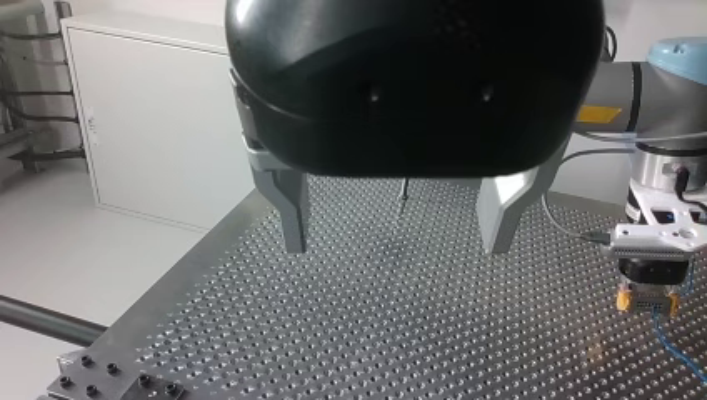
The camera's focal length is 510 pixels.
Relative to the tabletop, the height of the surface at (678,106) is 297mm.
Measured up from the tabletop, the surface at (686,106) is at 299mm.
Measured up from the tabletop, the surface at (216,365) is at 0mm.
